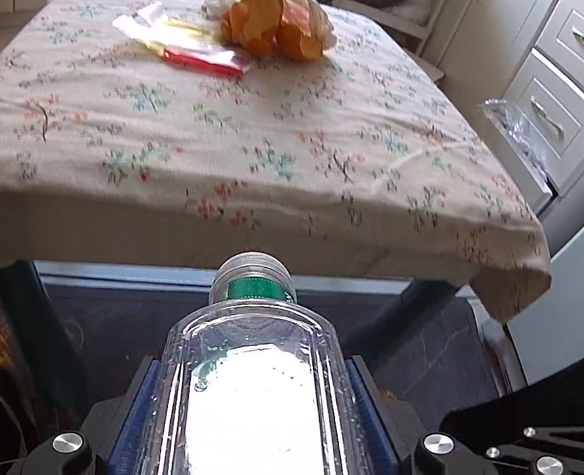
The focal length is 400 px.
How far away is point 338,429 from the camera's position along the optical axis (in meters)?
0.090

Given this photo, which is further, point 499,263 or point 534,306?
point 534,306

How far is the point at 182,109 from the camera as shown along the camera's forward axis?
27.2 centimetres

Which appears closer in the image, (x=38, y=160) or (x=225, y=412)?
(x=225, y=412)

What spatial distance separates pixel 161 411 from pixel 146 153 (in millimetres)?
173

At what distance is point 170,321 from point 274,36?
45.6 cm

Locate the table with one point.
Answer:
(186,119)

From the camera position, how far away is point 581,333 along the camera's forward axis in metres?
0.559

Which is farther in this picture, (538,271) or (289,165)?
(538,271)

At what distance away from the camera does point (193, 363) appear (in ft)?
0.344

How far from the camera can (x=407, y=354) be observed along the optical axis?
725 mm

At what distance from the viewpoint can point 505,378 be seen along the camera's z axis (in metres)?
0.737

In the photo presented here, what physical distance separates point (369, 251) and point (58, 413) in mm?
474

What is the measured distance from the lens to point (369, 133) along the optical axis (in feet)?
1.081

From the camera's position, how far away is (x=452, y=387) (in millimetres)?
711

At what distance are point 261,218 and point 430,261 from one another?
18.4cm

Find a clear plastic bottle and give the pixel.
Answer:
(251, 459)

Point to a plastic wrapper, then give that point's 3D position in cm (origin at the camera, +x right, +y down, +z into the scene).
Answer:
[186,48], at (-9.5, -17.9, 33.9)

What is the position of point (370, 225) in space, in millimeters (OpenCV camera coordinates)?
(52, -8, 263)

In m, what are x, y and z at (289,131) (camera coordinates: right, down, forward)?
(-0.001, -0.079, 0.293)
